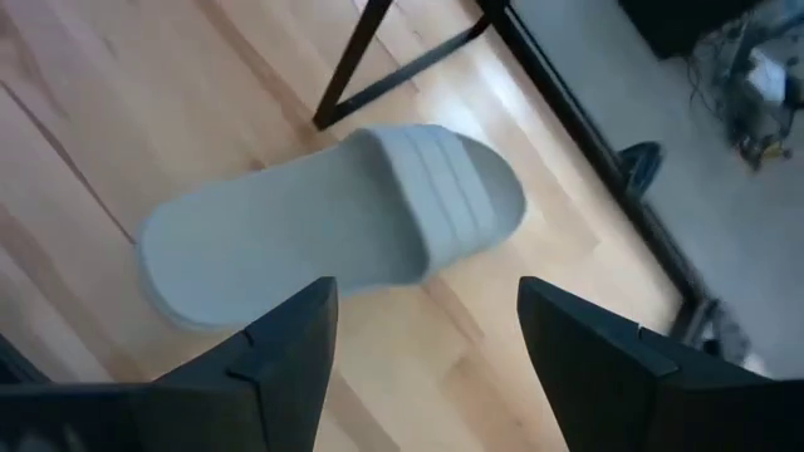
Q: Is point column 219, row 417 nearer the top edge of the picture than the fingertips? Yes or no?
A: no
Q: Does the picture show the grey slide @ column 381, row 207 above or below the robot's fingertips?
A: above
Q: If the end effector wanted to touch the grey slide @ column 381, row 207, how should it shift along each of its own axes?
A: left 25 millimetres, down 31 millimetres, forward 171 millimetres
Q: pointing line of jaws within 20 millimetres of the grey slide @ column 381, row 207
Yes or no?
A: no
